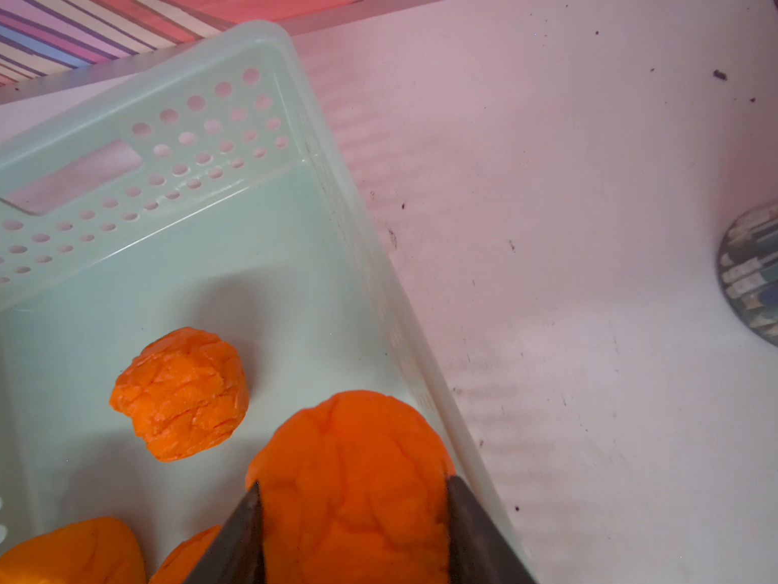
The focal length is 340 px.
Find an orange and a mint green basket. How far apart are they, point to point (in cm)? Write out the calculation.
Orange: pixel (180, 393), depth ≈ 15.5 cm
Mint green basket: pixel (227, 241), depth ≈ 22.4 cm
Gap across the image ≈ 7.6 cm
Depth gap = 22.4 - 15.5 = 6.9 cm
Total distance = sqrt(gap across the image^2 + depth gap^2) = sqrt(7.6^2 + 6.9^2) = 10.3 cm
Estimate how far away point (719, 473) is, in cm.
17.5
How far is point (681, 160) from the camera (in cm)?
20.8
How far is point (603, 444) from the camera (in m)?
0.182
